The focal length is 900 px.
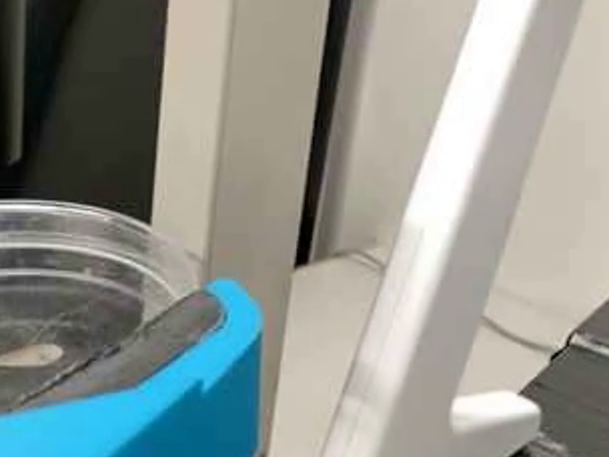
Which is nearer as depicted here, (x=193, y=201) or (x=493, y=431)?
(x=193, y=201)

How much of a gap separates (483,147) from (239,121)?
0.078 meters

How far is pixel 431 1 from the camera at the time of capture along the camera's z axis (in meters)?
1.038

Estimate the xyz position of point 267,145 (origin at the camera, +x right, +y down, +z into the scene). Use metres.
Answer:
(-0.010, -0.023, 0.250)

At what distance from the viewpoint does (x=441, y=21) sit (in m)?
1.035

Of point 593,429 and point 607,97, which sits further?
point 607,97

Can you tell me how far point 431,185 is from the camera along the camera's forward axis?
27.8 cm

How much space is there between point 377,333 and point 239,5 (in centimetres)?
11.7

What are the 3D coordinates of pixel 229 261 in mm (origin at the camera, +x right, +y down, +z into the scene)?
(-21, 9, 253)

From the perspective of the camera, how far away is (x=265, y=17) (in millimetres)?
230

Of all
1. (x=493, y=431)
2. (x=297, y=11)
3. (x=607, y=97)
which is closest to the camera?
(x=297, y=11)

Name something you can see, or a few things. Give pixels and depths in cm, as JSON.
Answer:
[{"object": "cream microscope", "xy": [245, 37], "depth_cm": 22.6}]

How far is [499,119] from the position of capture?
0.269 m

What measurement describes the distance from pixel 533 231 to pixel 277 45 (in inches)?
30.64

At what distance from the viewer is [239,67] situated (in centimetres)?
22.9

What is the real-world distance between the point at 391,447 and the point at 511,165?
0.098 m

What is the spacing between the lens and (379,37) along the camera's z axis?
109.4 cm

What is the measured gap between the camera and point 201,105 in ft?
0.762
